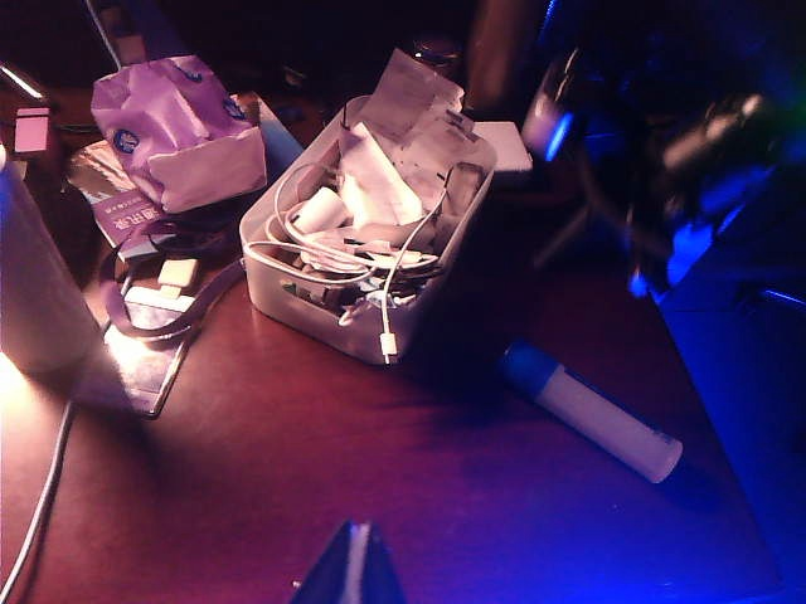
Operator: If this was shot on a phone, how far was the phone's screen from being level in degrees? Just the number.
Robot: 35
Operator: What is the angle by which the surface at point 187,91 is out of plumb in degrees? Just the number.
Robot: 58
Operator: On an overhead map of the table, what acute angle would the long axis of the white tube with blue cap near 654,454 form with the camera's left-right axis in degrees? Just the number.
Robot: 35
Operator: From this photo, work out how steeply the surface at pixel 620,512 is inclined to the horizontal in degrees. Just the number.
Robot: 0
